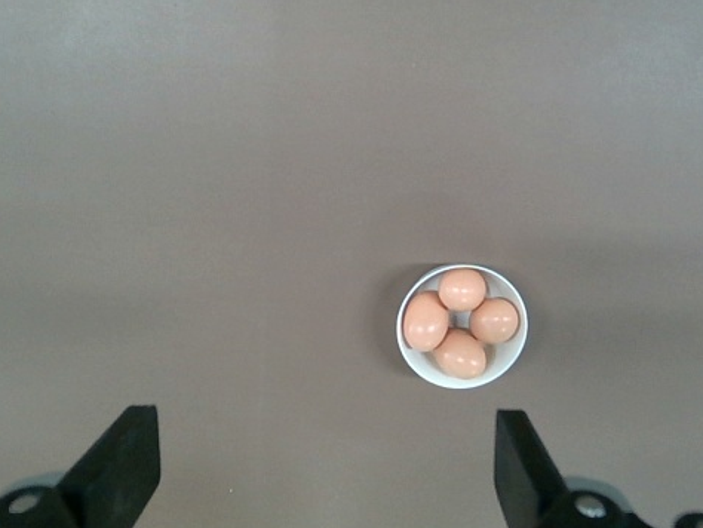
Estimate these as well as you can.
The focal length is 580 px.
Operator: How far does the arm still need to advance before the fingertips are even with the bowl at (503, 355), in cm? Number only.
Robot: 35.6
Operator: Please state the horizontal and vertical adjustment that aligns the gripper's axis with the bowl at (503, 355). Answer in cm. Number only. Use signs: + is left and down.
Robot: [-13.8, 11.4]
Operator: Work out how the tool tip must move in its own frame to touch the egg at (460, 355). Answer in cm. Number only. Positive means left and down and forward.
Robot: [-9.5, 10.7, 33.8]
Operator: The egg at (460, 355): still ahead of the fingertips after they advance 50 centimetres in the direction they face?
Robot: no
